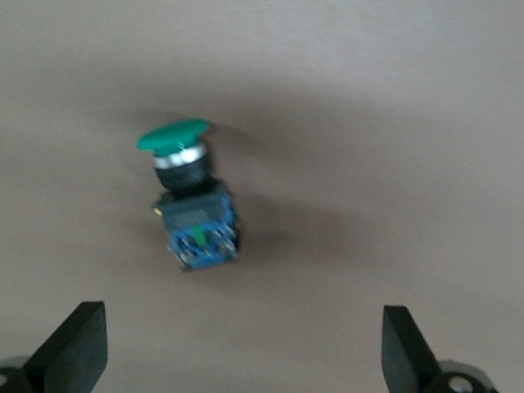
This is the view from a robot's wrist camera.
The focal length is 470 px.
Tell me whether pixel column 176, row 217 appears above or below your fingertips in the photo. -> above
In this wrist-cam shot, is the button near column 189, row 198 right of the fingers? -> no
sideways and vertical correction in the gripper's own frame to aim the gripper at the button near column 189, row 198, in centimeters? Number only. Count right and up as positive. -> [-3.6, 2.1]
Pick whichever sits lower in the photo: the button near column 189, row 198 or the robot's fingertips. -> the robot's fingertips
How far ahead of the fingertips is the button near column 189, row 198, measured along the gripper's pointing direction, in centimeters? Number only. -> 9.0
